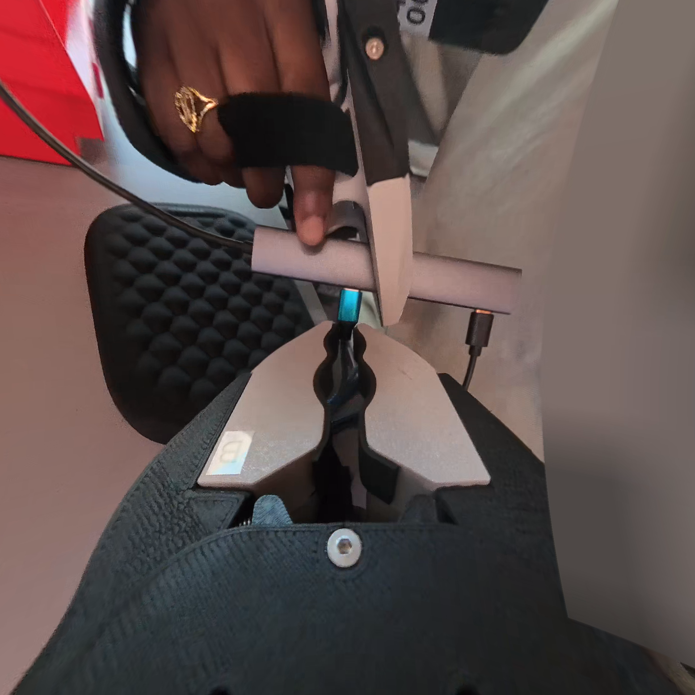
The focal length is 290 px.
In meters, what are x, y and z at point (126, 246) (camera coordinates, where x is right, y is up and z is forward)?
(-0.139, 0.064, 0.184)

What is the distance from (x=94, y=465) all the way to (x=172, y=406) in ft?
0.14

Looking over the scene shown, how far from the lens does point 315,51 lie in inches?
4.00

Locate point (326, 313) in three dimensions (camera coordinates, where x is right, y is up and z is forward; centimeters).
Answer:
(-1.9, 3.0, 25.6)

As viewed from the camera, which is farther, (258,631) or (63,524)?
(63,524)

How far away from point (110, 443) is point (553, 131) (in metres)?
0.30

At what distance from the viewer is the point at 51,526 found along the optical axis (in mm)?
125

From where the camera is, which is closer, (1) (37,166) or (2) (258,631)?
(2) (258,631)

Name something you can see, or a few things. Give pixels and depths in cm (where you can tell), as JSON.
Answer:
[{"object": "black usb-c plug", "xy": [478, 327], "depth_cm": 13.3}, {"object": "gold ring", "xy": [190, 110]}, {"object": "red box", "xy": [37, 74], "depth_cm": 17.1}, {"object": "grey hub", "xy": [312, 259], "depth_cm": 13.0}, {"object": "black quilted cushion", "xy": [181, 323], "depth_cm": 17.4}]

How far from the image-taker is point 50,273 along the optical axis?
0.18m

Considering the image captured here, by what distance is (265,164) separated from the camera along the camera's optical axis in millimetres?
106

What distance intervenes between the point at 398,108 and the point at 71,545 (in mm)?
212

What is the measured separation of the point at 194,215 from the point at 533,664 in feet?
0.90

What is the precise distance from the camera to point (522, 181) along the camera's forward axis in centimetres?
18.7

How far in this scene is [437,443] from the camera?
0.247 ft

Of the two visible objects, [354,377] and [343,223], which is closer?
[343,223]

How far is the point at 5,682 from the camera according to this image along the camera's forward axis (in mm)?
102

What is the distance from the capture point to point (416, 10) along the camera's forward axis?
13.7 cm
